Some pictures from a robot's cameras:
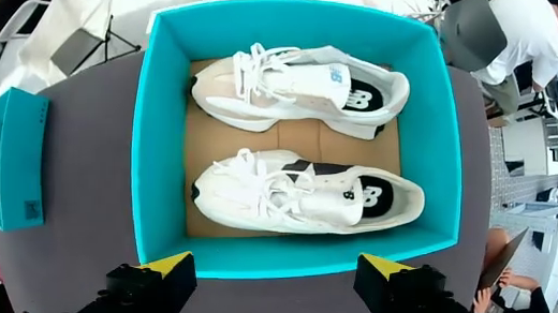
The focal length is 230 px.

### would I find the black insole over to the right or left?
right

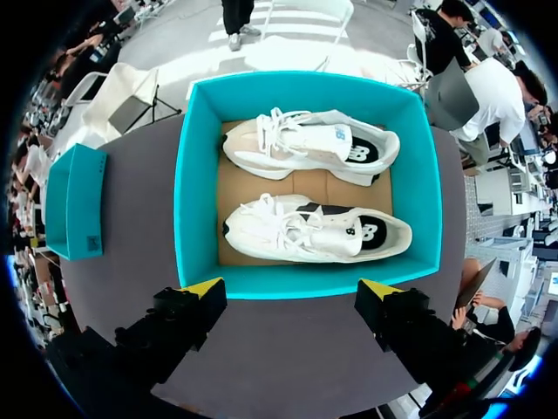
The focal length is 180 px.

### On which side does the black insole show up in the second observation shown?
right

